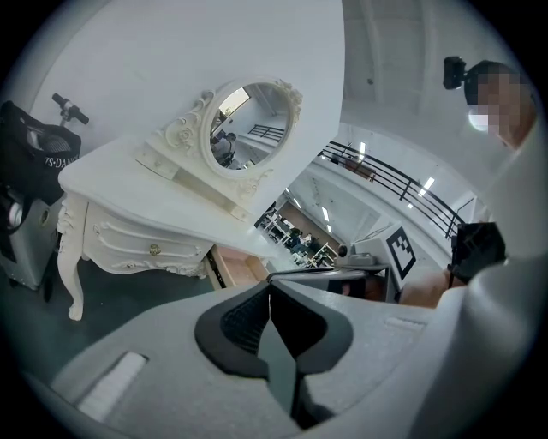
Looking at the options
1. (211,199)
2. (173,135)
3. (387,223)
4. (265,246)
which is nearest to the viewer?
(173,135)

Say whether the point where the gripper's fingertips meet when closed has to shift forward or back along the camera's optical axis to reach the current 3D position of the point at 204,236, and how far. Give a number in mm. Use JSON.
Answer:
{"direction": "forward", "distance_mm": 283}

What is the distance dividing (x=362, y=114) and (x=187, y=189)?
495.8 centimetres

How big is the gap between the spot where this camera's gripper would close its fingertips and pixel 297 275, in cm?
2.0

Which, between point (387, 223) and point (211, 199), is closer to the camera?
point (211, 199)

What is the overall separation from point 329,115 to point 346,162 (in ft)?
8.533

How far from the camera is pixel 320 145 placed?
3.500 feet

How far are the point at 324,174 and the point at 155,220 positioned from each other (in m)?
3.262

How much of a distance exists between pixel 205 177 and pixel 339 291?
0.688 m

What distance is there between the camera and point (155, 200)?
30.1 centimetres

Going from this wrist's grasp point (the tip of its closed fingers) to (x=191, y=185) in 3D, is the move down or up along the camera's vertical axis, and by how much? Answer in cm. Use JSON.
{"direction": "up", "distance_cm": 20.9}

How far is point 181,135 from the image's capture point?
1.488 feet

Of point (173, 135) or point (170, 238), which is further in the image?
point (173, 135)

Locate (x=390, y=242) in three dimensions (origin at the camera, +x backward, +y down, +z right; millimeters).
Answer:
(-111, 27, 127)

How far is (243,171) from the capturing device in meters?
0.778

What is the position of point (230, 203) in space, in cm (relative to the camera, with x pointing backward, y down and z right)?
(-76.0, -8.5, -25.4)

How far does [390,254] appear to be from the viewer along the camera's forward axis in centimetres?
10.5

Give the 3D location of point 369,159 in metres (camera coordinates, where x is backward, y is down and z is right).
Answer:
(-2.750, -1.531, 2.522)

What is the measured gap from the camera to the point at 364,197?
240.2 cm

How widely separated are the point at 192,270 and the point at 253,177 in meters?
0.650

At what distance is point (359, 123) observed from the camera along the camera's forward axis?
10.192 feet

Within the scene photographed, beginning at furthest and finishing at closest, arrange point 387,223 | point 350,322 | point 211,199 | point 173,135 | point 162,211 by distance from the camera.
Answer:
1. point 387,223
2. point 211,199
3. point 173,135
4. point 162,211
5. point 350,322

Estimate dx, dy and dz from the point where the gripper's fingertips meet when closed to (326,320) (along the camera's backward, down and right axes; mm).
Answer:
(59, -3, 18)

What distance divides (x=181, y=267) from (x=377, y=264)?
562 mm

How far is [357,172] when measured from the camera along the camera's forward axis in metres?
2.732

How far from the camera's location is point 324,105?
78.0 cm

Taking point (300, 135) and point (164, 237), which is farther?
point (300, 135)
